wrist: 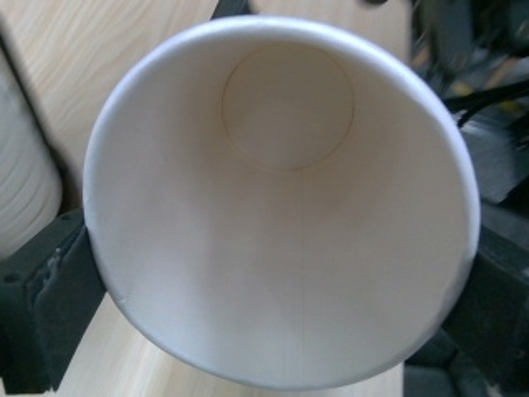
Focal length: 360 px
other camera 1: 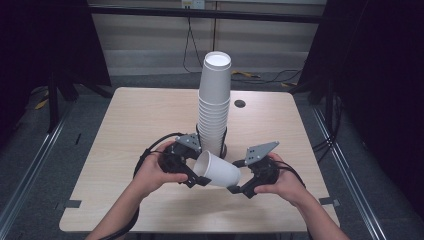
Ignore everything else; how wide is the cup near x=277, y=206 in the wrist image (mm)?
Approximately 78 mm
